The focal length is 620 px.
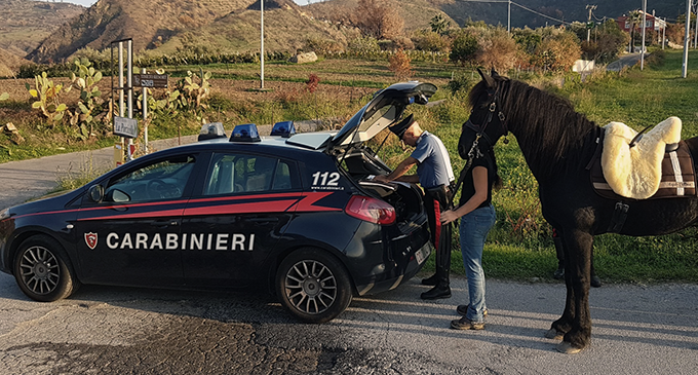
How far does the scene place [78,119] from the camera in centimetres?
1841

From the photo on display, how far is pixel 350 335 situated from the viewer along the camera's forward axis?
506 centimetres

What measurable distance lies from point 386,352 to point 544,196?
5.61ft

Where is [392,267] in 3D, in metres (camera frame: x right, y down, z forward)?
(0.37, 0.68, 5.29)

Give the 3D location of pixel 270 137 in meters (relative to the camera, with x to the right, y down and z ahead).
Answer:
(-0.78, -0.50, 6.20)

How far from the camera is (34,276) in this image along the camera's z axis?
5.97 metres

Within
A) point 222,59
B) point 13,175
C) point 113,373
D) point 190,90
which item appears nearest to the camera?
point 113,373

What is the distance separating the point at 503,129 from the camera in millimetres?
4773

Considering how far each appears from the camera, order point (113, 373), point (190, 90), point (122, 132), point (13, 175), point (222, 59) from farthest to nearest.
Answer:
1. point (222, 59)
2. point (190, 90)
3. point (13, 175)
4. point (122, 132)
5. point (113, 373)

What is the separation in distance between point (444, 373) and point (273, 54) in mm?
48420

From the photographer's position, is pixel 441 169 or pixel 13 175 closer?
pixel 441 169

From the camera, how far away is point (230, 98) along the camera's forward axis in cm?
2486

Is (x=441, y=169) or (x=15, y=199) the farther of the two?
(x=15, y=199)

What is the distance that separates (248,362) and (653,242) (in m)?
5.33

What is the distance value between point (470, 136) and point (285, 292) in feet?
6.65

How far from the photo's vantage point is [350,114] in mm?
17531

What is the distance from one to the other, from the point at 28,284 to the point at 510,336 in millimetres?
4485

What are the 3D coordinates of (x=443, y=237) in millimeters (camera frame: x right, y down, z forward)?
(920, 487, 6043)

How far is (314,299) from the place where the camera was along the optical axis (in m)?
5.30

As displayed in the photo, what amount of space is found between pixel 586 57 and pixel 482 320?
62498 mm

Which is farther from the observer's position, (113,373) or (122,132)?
(122,132)

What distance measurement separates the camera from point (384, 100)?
18.7ft

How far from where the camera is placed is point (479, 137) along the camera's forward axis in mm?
4797
